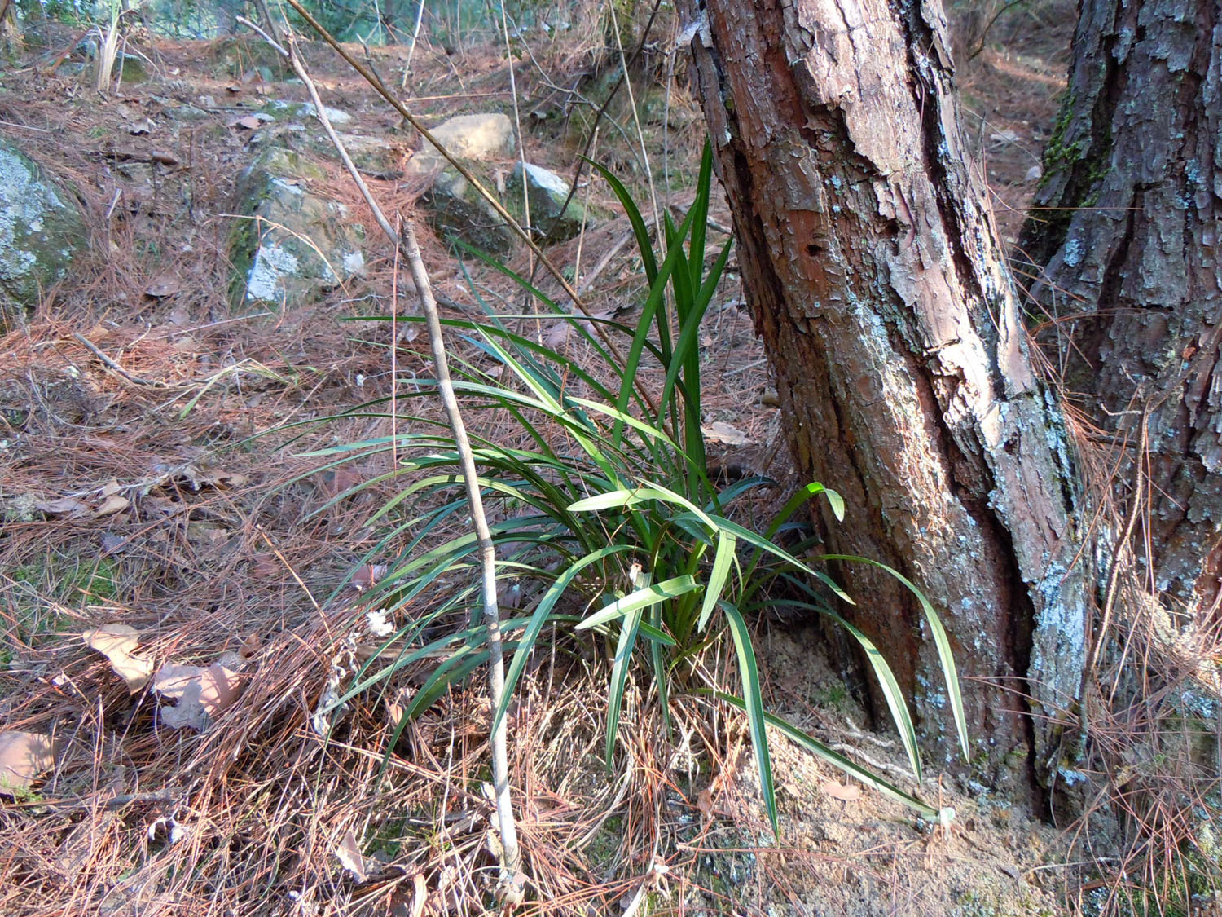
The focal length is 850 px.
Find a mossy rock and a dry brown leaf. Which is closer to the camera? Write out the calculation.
Mossy rock: pixel (288, 235), depth ≈ 180.6 cm
Dry brown leaf: pixel (195, 694), depth ≈ 93.3 cm
Compare the depths: 93.3 < 180.6
Closer: dry brown leaf
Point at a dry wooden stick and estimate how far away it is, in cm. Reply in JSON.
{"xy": [476, 500], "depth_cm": 71.3}
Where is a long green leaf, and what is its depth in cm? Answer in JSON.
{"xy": [753, 707], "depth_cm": 74.8}
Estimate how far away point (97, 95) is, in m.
2.250
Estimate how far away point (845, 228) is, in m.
0.722
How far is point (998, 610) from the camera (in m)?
0.826
